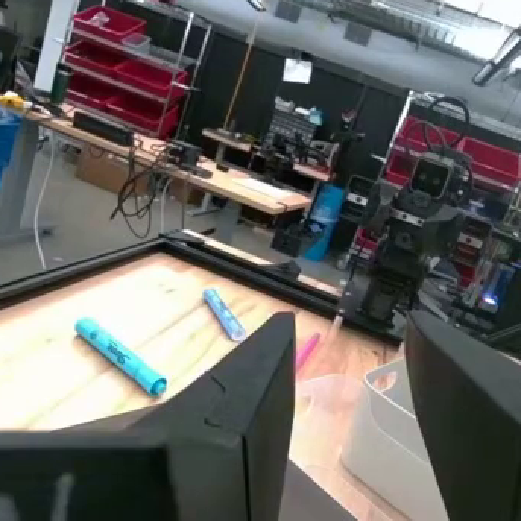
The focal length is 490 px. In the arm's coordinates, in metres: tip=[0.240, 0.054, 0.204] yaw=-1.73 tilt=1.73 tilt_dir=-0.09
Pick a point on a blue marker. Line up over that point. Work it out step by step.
Blue marker: at (90, 331)
Where the gripper would land: below the picture
Gap right in the picture ≈ -0.168 m
Gap up in the picture ≈ 0.344 m
Picture right, in the arm's axes = (cos(yaw), sin(yaw)) = (cos(-1.73), sin(-1.73)) = (-0.159, -0.987)
Picture up, in the arm's axes = (-sin(yaw), cos(yaw)) = (0.987, -0.159)
Move = gap right · picture right + gap up · picture up = -0.168 · (-0.159, -0.987) + 0.344 · (0.987, -0.159) = (0.366, 0.111) m
Target = tip + move = (0.240, 0.054) + (0.366, 0.111) = (0.606, 0.165) m
Length of the move = √(0.366² + 0.111²) = 0.382 m
Lined up before the move (within 0.02 m)? 0.382 ≥ 0.02, so no
